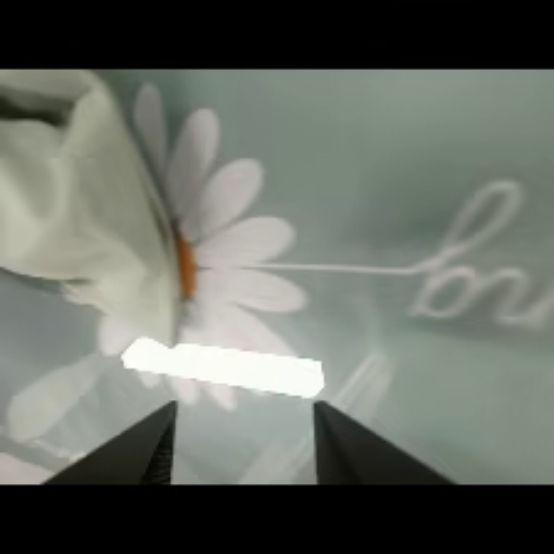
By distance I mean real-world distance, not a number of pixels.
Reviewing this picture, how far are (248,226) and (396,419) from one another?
8.0 cm

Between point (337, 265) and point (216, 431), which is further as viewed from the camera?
point (216, 431)

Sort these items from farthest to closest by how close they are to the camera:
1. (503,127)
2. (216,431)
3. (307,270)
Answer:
(216,431) → (307,270) → (503,127)

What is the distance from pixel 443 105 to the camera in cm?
13.9

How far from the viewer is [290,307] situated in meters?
0.191

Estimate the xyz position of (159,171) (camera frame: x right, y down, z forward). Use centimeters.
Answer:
(-2.8, -4.7, 19.7)

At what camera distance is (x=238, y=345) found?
21.2 centimetres

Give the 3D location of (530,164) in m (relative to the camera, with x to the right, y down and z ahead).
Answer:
(0.068, -0.034, 0.134)

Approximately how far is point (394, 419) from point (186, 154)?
0.364ft

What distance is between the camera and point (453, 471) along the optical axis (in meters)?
0.182

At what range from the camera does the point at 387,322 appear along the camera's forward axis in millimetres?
173

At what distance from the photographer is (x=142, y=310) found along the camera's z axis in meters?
0.213

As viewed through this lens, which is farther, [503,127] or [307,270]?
[307,270]

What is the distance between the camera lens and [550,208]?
0.444 feet

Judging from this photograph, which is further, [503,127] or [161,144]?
[161,144]

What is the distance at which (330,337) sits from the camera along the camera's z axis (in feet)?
0.615

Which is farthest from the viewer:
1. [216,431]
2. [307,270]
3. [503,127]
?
[216,431]

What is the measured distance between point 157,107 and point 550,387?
0.475ft

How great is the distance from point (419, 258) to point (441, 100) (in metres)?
0.042

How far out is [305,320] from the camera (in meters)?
0.190

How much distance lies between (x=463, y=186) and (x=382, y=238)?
2.7 centimetres

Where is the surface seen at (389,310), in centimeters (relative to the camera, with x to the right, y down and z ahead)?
(4.5, 0.1, 17.0)

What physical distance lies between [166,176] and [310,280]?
0.062 meters
